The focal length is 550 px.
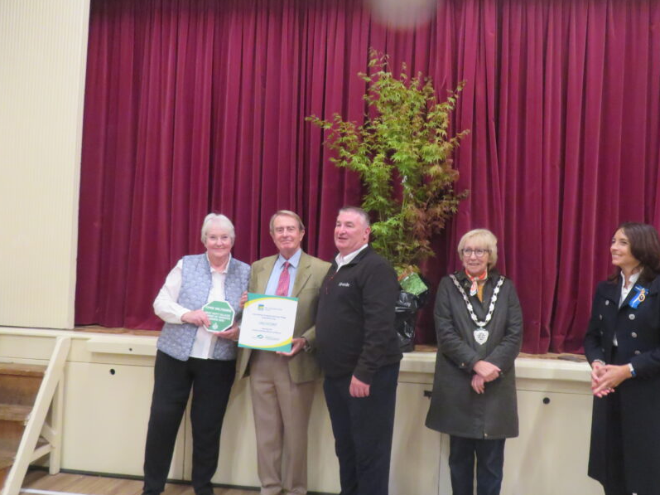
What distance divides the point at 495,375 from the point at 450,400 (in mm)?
251

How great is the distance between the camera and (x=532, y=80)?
3.37 m

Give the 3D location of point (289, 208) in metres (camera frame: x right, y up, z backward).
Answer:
(-0.26, 0.25, -3.61)

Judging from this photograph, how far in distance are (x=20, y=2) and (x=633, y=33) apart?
3.89m

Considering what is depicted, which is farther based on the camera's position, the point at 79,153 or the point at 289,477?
the point at 79,153

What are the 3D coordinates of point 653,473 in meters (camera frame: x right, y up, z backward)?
(1.29, -0.90, -2.12)

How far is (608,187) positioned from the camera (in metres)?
3.30

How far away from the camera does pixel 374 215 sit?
11.5 ft

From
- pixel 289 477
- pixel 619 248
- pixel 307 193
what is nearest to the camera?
pixel 619 248

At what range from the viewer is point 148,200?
3779 millimetres

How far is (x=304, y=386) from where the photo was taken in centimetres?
284

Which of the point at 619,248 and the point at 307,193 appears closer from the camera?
the point at 619,248

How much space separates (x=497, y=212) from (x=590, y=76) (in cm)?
100

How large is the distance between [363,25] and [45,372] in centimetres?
286

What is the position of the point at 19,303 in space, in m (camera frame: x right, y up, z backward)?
(-1.98, -0.36, -3.64)

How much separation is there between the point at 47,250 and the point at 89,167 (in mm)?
627

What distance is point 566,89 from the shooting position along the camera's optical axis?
11.1ft

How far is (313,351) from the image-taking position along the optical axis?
280cm

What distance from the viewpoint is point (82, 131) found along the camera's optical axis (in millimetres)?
3765

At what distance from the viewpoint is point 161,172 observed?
3.74 metres

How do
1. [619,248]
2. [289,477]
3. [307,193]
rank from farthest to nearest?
[307,193]
[289,477]
[619,248]

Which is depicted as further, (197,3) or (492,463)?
(197,3)

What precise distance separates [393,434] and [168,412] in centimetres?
120
